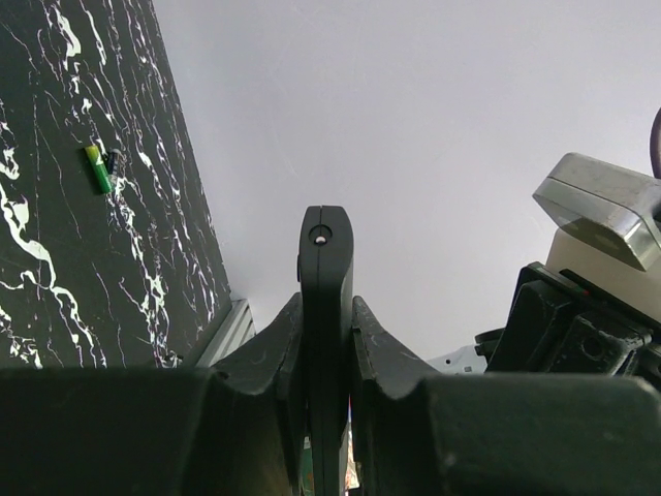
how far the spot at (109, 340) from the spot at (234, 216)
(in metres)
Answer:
distance from the spot at (109, 340) to the spot at (234, 216) is roughly 0.428 m
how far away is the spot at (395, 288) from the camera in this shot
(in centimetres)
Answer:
Looking through the camera, the spot at (395, 288) is about 78.7 cm away.
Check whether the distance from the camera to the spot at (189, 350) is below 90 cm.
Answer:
Yes.
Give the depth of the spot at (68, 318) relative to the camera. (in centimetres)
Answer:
From the viewpoint of this photo, the spot at (68, 318) is 29.7 cm away.
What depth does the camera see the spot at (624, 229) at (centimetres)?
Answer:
The spot at (624, 229) appears at a camera distance of 13.9 cm.
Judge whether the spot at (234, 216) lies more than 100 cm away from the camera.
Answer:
No.
